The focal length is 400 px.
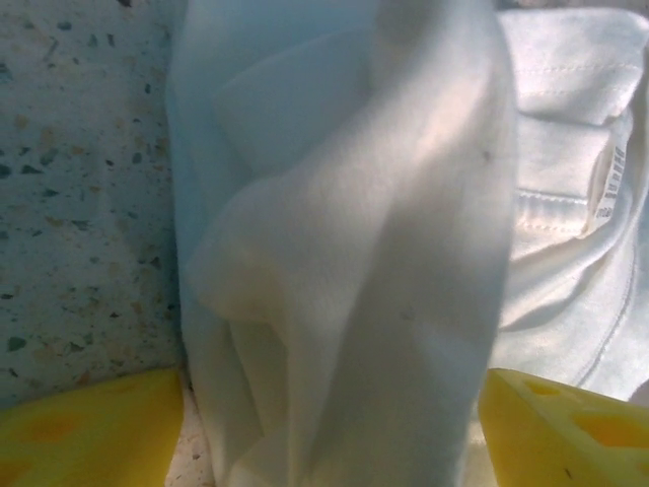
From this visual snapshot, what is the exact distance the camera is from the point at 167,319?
9.0cm

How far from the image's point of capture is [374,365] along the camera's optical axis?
0.078 meters

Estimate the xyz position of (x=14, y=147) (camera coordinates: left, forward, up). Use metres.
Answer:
(0.055, 0.069, 0.017)

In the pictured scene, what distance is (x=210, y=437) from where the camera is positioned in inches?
3.69

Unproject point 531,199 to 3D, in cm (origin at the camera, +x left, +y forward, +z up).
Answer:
(-6.9, 13.0, 1.4)

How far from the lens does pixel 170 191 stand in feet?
0.283

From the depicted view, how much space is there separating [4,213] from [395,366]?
3.05 inches

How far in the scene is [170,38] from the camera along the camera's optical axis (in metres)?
0.082

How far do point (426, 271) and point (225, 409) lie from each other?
56mm

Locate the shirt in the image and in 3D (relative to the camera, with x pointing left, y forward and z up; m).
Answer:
(345, 254), at (-0.004, 0.074, -0.002)

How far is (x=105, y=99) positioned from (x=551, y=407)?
102mm

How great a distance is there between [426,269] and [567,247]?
85 millimetres

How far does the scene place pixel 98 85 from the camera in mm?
76

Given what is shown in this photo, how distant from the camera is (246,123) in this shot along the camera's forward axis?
0.079m

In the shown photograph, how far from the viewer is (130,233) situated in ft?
0.271
